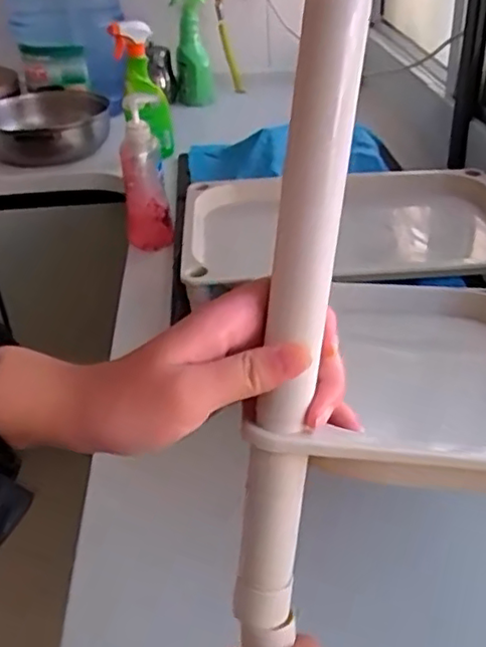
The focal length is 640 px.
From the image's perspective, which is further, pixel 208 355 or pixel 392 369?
pixel 392 369

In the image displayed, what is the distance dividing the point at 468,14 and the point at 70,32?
2.749ft

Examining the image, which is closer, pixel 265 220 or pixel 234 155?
pixel 265 220

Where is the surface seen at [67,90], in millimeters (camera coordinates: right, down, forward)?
(-378, -506, 1411)

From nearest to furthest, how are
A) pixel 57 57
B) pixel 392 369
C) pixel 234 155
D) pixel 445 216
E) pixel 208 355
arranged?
pixel 208 355 < pixel 392 369 < pixel 445 216 < pixel 234 155 < pixel 57 57

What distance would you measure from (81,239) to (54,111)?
1.054ft

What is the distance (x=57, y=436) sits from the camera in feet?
0.987

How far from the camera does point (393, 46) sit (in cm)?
144.3

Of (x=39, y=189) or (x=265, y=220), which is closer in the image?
(x=265, y=220)

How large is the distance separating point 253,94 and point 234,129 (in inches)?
5.39

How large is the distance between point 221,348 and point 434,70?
1171 millimetres

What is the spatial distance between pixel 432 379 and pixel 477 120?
528 mm

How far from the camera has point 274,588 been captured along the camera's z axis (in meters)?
0.312

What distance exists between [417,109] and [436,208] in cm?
43.3

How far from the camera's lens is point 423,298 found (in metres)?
0.701

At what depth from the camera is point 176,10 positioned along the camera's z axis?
149.5 centimetres

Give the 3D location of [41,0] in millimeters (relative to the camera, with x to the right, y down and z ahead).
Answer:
(-428, -692, 1386)

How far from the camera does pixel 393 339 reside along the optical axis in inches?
28.74

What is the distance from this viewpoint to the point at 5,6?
1371 millimetres

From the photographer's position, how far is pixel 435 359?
0.713m

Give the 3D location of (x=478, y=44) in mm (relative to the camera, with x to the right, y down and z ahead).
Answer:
(408, -485, 1069)

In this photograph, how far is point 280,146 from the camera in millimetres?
1142

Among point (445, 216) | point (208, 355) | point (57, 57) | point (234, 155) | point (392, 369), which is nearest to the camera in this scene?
point (208, 355)
